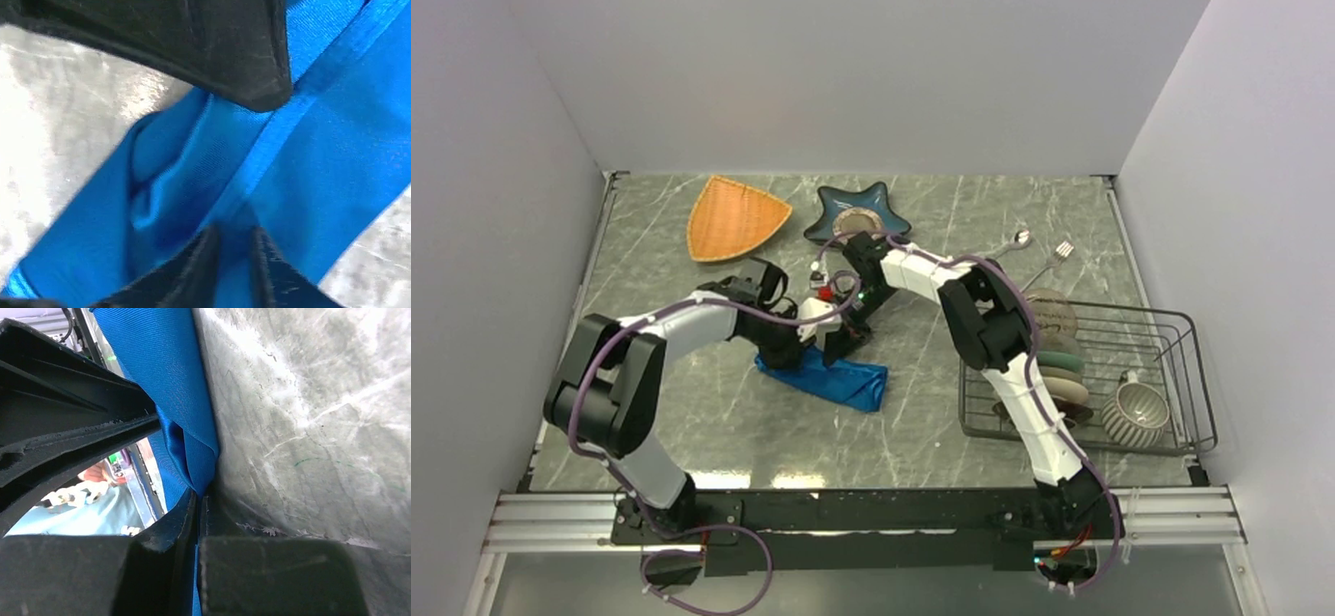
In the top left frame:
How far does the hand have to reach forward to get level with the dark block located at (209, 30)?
2 cm
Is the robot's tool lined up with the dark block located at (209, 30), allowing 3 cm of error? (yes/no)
no
